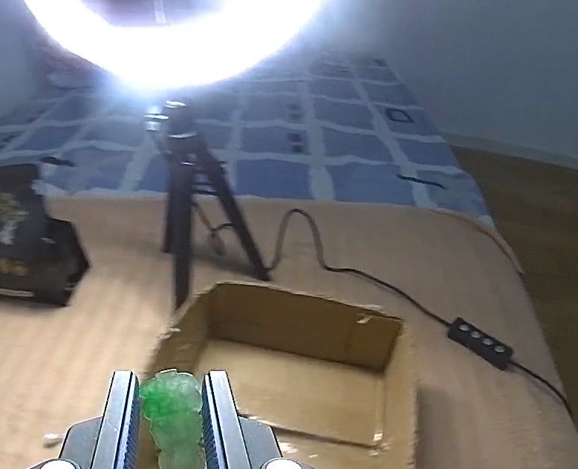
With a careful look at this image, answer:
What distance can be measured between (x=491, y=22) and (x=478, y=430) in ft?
5.019

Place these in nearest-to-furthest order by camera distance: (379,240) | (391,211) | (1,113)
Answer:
(379,240) → (391,211) → (1,113)

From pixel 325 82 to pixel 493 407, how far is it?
95.3cm

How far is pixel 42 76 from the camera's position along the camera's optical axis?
1050 millimetres

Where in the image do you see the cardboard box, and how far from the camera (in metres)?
(399, 389), 0.314 metres

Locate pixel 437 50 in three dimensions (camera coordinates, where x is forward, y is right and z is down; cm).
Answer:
(148.4, 55.8, -64.3)

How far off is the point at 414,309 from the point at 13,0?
1.152 meters

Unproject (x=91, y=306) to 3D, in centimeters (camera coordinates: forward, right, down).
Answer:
(41.0, -19.1, 7.0)

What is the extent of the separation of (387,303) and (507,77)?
146.2 centimetres

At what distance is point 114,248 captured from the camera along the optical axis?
0.490 m

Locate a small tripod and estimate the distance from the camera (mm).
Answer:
[183,217], 377 mm

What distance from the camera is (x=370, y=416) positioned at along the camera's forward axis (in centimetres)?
33.0

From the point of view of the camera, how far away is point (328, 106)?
978mm

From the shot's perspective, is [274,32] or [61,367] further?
[61,367]

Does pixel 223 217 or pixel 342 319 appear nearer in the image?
pixel 342 319

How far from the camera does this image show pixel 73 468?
69 millimetres

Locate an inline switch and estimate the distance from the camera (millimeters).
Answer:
[481,343], 395 millimeters

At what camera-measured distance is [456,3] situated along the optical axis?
138.3 cm

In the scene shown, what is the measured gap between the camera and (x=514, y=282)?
50.4cm

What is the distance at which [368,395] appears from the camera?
347 millimetres

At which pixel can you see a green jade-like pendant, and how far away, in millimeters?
[171,418], 111 millimeters
